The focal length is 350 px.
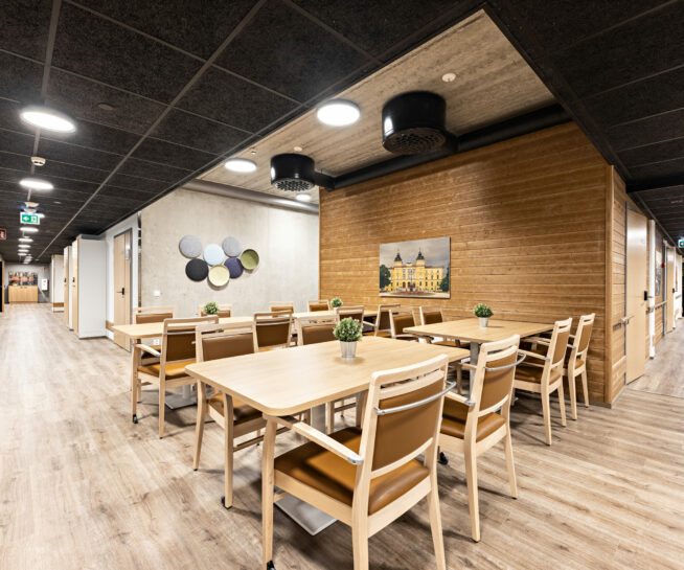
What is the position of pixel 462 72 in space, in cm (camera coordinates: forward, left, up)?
(336, -115, 202)

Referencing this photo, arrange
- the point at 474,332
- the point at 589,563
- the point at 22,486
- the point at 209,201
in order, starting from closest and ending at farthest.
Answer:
the point at 589,563 → the point at 22,486 → the point at 474,332 → the point at 209,201

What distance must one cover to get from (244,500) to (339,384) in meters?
1.13

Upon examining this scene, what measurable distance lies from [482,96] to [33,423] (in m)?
5.53

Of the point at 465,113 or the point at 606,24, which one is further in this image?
the point at 465,113

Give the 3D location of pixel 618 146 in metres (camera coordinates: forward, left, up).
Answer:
(3.29, -2.57, 1.28)

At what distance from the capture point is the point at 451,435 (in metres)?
1.85

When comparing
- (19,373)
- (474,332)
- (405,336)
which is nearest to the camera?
(474,332)

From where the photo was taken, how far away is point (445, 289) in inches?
204

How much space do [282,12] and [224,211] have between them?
20.6 ft

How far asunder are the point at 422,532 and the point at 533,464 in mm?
1198

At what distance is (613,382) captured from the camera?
3.84 m

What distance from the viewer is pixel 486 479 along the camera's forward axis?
233 cm

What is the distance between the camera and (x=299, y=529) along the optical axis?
1.86 meters

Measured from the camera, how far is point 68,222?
8039 millimetres

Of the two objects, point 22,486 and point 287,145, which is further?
point 287,145

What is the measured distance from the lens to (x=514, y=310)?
4.45 meters

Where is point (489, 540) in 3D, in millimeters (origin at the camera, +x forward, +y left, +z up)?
(1789, -748, -1289)

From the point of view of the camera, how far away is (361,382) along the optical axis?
1651 mm

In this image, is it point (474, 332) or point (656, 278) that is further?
point (656, 278)

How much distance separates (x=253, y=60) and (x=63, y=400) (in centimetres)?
413

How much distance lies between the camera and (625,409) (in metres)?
3.72

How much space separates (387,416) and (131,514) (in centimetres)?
176
